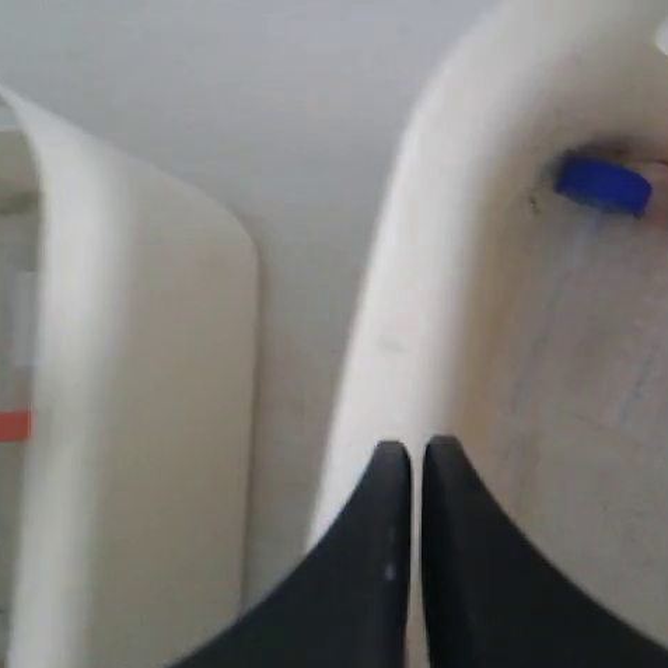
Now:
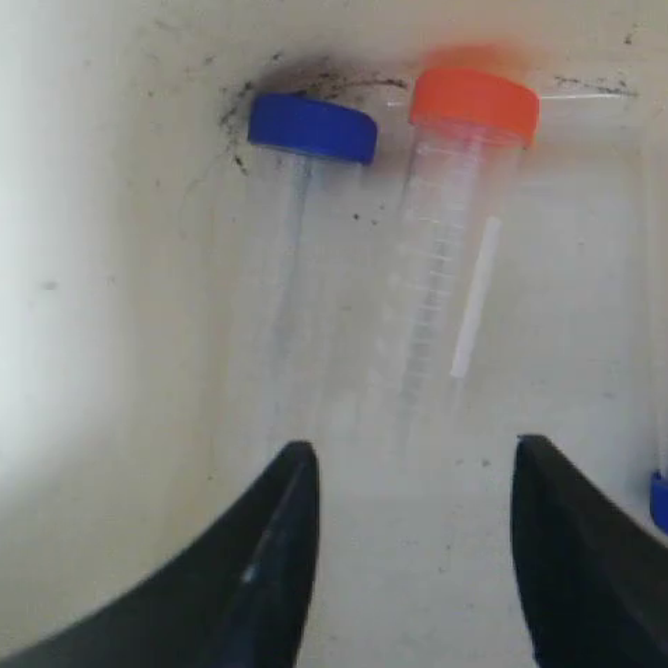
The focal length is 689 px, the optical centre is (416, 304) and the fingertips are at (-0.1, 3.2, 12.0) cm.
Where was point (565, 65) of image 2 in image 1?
out of view
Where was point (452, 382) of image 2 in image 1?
out of view
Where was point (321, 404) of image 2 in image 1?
[569, 384]
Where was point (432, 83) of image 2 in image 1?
out of view
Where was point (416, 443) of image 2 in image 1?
[632, 428]
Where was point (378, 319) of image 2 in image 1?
[628, 327]
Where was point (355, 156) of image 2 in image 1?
[632, 210]
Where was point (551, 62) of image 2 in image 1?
out of view
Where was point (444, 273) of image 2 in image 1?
out of view
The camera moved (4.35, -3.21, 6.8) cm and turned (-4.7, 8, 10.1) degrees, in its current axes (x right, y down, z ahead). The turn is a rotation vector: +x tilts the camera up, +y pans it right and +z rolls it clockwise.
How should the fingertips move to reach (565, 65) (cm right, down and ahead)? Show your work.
In image 1: out of view, so can't triangulate
Estimated depth ≈ 19.4 cm
Right of the camera = (x - centre x) * depth / focal length = (565 - 416) * 19.4 / 689 = 4.2 cm
Down from the camera = (y - centre y) * depth / focal length = (65 - 304) * 19.4 / 689 = -6.7 cm
From the fingertips = (right, down, depth) - fingertips = (4.2, -6.7, 19.4) - (-0.1, 3.2, 12.0) = (4.3, -9.9, 7.4) cm
Between the fingers? no
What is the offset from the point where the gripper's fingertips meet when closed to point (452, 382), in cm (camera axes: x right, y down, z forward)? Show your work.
In image 1: out of view, so can't triangulate
Estimated depth ≈ 20.8 cm
Right of the camera = (x - centre x) * depth / focal length = (452 - 416) * 20.8 / 689 = 1.1 cm
Down from the camera = (y - centre y) * depth / focal length = (382 - 304) * 20.8 / 689 = 2.4 cm
From the fingertips = (right, down, depth) - fingertips = (1.1, 2.4, 20.8) - (-0.1, 3.2, 12.0) = (1.2, -0.8, 8.8) cm
Between the fingers? no
